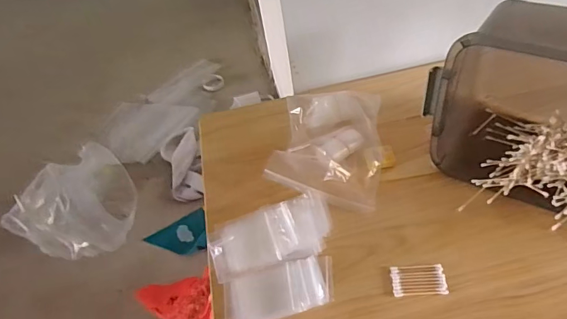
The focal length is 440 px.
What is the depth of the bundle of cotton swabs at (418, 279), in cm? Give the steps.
Endpoints: (390, 282), (446, 279)
True size ~ 7.7 cm
Size in the image = sqrt((446 - 390)**2 + (282 - 279)**2) = 56 px
Depth = focal length * true size / size in the image = 440 * 7.7 / 56 = 60.5 cm
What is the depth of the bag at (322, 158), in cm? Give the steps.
Endpoints: (339, 91), (339, 206)
True size ~ 19.8 cm
Size in the image = 206 - 91 = 115 px
Depth = focal length * true size / size in the image = 440 * 19.8 / 115 = 75.8 cm
